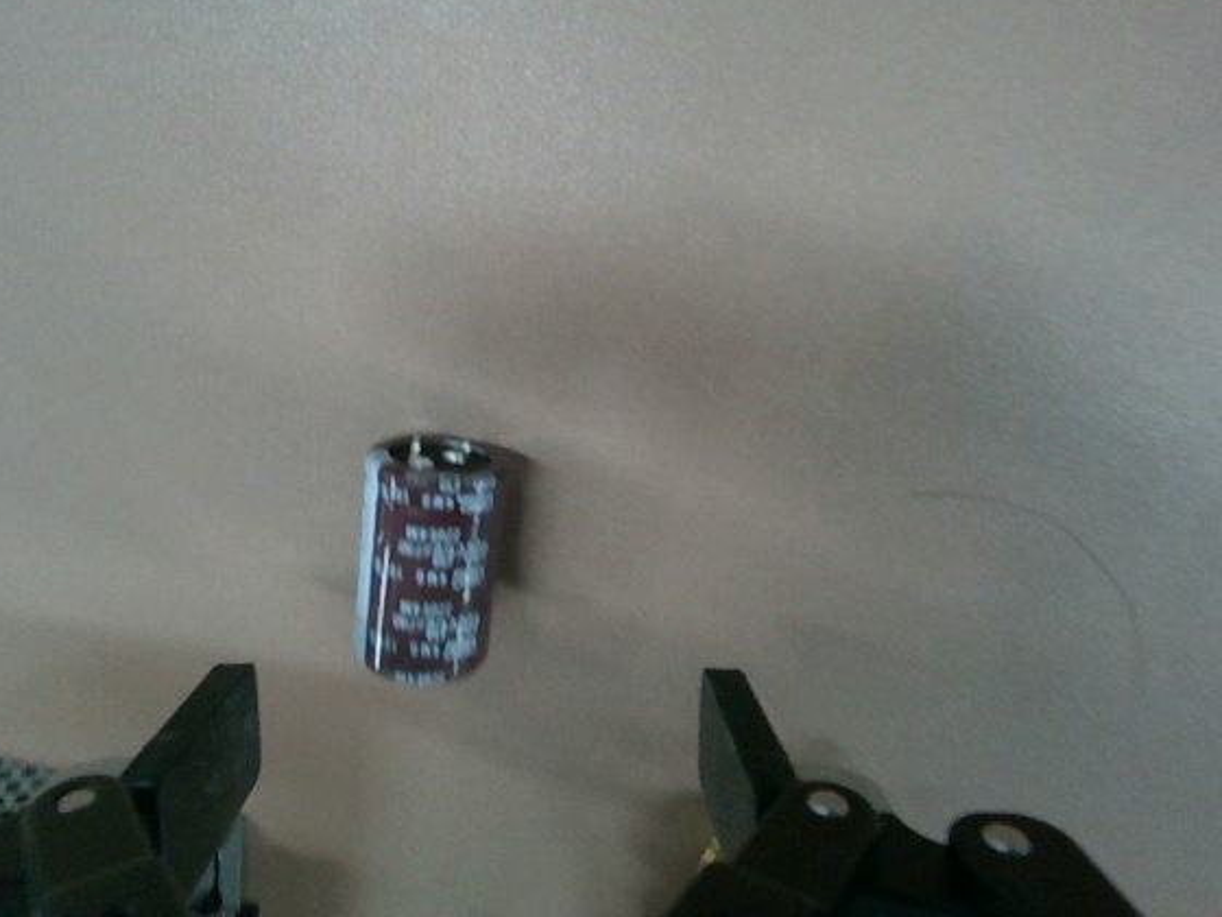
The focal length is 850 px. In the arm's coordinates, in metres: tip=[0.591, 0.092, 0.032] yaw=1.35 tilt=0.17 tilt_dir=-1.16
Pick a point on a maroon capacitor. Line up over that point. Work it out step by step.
Maroon capacitor: pixel (430, 562)
Going straight down, the gripper lands at: (509, 633)
Error right in the image ≈ -0.010 m
Error up in the image ≈ 0.028 m
Image right, in the arm's axes = (cos(yaw), sin(yaw)) = (cos(1.35), sin(1.35)) = (0.219, 0.976)
Image up, in the arm's axes = (-sin(yaw), cos(yaw)) = (-0.976, 0.219)
Move = error right × image right + error up × image up = -0.010 × (0.219, 0.976) + 0.028 × (-0.976, 0.219) = (-0.030, -0.004) m
Target = tip + move = (0.591, 0.092) + (-0.030, -0.004) = (0.561, 0.088) m
Distance to move = √((-0.030)² + (-0.004)²) = 0.030 m
Lined up before the move (within 0.02 m)? 0.030 ≥ 0.02, so no
